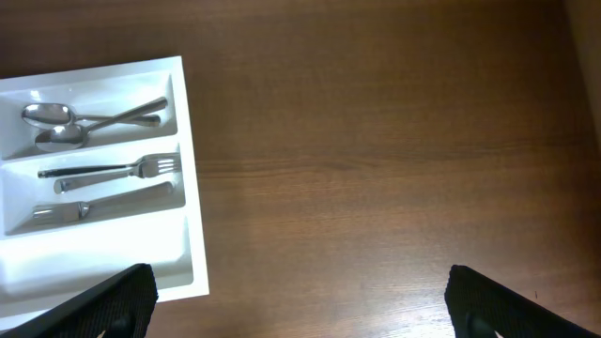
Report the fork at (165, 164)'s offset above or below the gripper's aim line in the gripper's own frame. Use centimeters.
Down by 11.5 cm.
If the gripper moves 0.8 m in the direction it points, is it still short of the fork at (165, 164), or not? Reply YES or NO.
NO.
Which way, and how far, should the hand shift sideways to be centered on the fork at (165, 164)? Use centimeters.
Left by 20.2 cm.
